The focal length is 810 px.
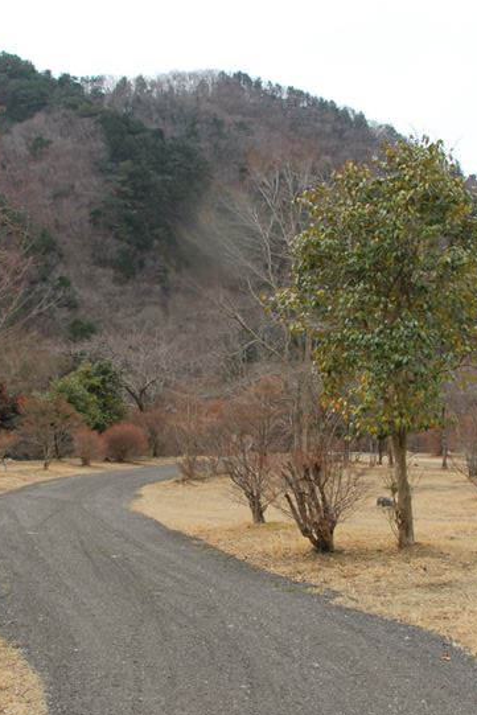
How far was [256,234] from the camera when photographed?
25693mm

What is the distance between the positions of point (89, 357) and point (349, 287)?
3224 centimetres

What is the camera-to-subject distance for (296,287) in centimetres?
1123

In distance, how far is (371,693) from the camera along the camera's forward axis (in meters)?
4.92

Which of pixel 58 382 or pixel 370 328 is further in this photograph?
pixel 58 382

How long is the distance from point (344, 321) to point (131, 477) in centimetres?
1833

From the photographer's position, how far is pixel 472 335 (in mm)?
10380

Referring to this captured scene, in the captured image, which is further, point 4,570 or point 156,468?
point 156,468

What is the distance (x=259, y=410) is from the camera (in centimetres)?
1846

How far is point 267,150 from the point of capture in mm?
33097

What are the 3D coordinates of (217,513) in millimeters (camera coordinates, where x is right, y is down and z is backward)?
(-459, 3381, -17426)

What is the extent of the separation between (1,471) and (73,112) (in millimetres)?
50066

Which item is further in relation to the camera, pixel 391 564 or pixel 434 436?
pixel 434 436

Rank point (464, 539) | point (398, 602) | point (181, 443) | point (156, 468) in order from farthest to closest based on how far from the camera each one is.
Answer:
point (156, 468) > point (181, 443) > point (464, 539) > point (398, 602)

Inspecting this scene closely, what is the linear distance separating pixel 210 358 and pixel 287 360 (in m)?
20.2

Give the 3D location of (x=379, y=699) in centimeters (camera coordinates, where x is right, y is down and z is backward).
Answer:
(85, 206, -479)

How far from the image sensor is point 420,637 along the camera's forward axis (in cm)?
635

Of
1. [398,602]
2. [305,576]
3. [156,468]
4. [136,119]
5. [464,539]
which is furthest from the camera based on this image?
[136,119]

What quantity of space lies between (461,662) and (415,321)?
4.94m

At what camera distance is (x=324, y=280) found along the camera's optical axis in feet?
35.7

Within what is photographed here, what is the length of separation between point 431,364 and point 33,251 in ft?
143

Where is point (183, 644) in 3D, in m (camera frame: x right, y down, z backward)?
(-0.42, 2.16, -5.98)

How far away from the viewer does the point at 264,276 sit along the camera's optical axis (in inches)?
901
